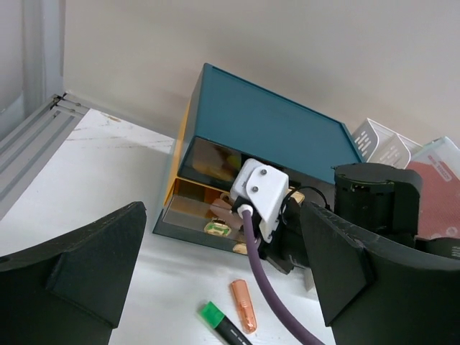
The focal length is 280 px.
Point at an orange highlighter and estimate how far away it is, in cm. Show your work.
Pixel: (244, 305)
Opposite edges: (235, 309), (252, 304)
Apparent size = √((252 - 235)² + (309 - 304)²) = 18 px
Actual size ≈ 2.9 cm
Depth = focal length · actual size / apparent size = 280 · 2.9 / 18 = 45.1 cm
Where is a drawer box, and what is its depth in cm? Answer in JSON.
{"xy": [266, 122], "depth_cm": 45.7}
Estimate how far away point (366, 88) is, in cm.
63.4
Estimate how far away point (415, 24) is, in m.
0.542
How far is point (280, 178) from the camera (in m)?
0.275
